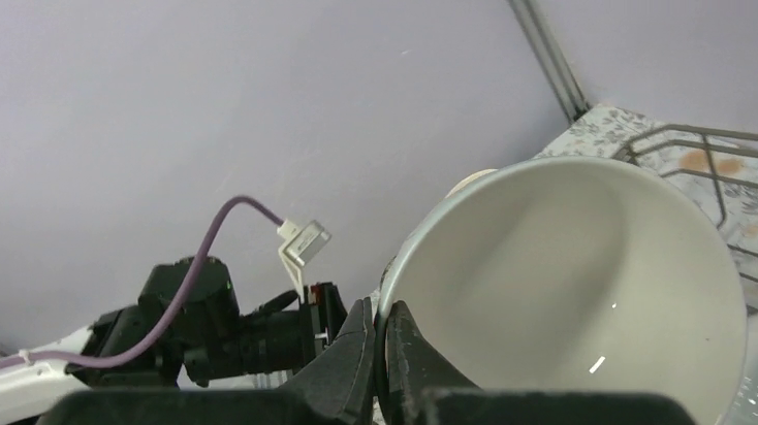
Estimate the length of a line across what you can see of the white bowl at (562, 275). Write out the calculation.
Real size ≈ 11.0 cm
Edges: (405, 242), (744, 317)
Size in the image = √((744 - 405)² + (317 - 242)²) = 347 px
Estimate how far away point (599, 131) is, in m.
0.723
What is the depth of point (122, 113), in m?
0.624
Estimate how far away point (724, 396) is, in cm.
14.2
